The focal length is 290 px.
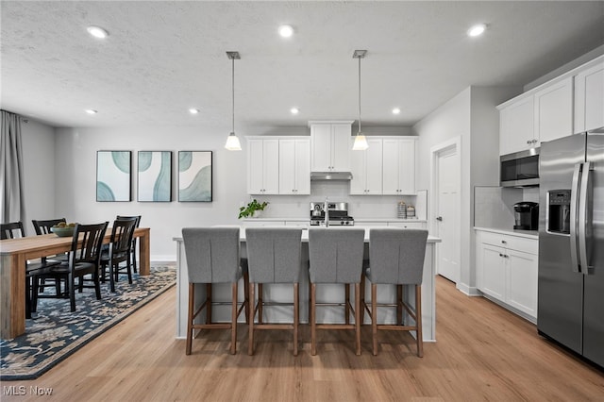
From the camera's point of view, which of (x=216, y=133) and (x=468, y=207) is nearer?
(x=468, y=207)

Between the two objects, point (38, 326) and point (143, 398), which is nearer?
point (143, 398)

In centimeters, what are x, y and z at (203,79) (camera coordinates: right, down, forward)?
(-122, -150, 354)

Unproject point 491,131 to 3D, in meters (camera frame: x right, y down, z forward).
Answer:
(2.42, -0.89, 3.68)

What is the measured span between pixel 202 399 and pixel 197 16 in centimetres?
276

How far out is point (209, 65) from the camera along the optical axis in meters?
3.16

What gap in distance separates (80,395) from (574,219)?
11.6 ft

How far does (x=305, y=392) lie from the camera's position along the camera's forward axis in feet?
6.01

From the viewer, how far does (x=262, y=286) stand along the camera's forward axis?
2.71 meters

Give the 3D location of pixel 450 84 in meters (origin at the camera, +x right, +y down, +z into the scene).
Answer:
(1.90, -1.49, 3.68)

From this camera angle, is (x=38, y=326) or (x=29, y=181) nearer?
(x=38, y=326)

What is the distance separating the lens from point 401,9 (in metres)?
2.20

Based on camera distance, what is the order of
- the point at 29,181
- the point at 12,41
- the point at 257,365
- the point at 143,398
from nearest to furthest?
1. the point at 143,398
2. the point at 257,365
3. the point at 12,41
4. the point at 29,181

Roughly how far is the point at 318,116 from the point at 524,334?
4019 millimetres

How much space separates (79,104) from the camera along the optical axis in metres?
4.47

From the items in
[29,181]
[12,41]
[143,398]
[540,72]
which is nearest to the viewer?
[143,398]

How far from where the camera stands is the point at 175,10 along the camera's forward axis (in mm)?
2234

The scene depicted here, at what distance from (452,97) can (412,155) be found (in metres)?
1.40

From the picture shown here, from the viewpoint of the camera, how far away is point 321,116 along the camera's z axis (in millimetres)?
5035

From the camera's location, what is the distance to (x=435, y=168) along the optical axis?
474 cm

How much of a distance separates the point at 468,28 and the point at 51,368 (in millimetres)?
4205

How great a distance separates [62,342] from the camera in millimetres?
2432

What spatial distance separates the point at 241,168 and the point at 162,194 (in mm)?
1657
